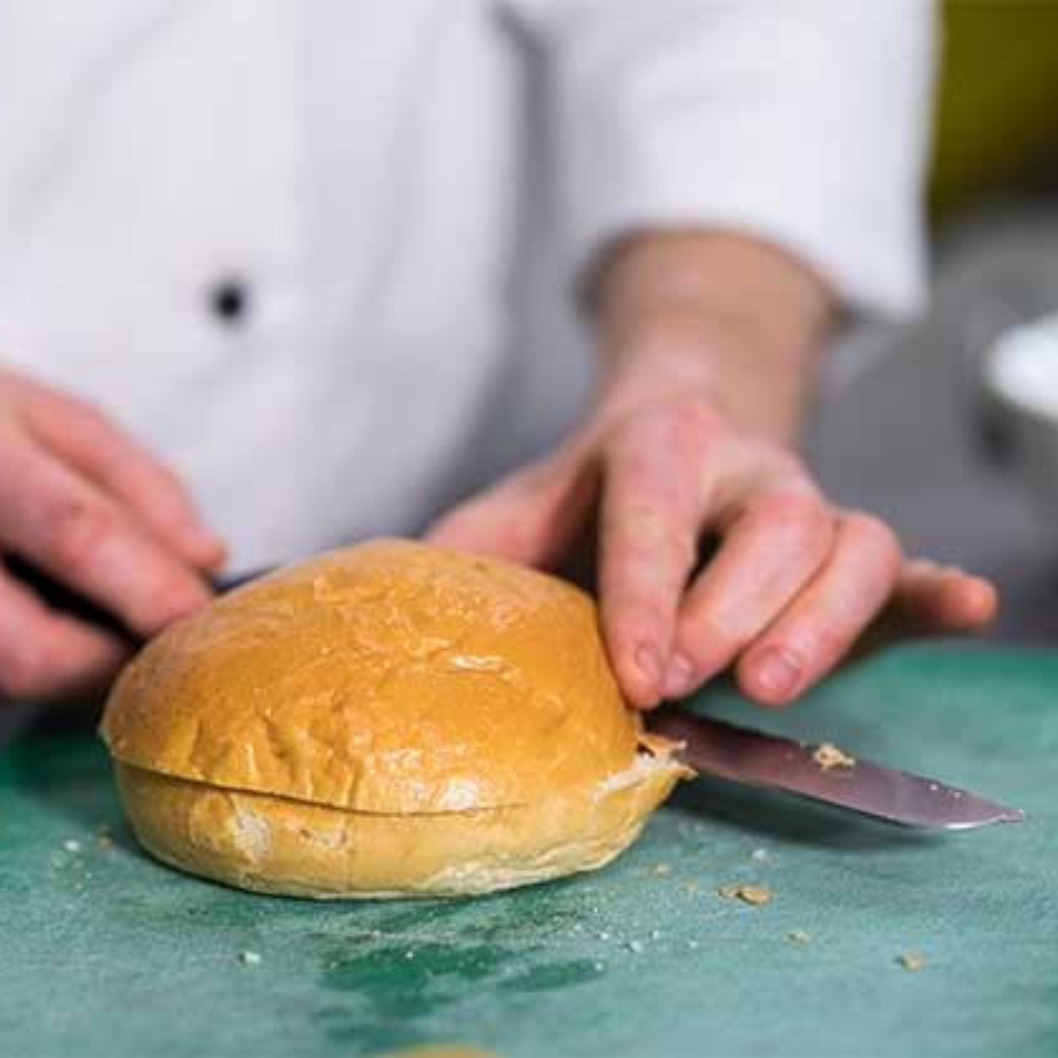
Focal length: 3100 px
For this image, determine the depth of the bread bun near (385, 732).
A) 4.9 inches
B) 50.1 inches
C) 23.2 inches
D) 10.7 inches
C
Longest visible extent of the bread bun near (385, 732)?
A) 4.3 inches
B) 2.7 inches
A
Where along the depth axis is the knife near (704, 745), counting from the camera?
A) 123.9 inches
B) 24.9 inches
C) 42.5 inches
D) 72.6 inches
B
